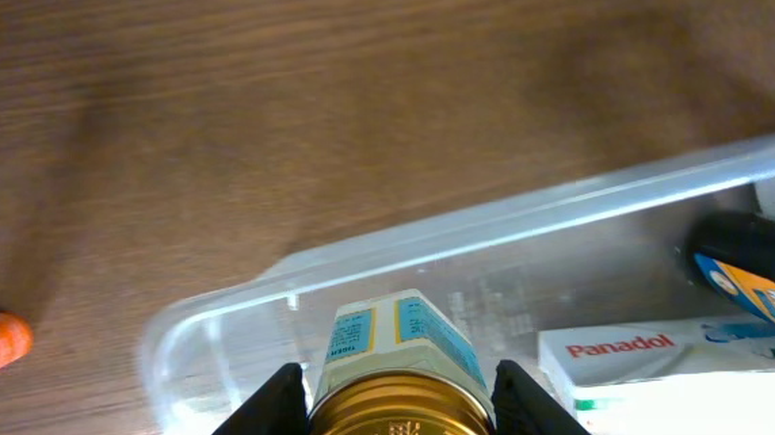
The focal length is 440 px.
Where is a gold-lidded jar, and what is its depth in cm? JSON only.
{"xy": [400, 423], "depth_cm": 7.0}
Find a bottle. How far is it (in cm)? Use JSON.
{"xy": [762, 258], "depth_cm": 17.3}
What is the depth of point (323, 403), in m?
0.078
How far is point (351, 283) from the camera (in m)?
0.232
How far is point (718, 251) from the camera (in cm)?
19.6
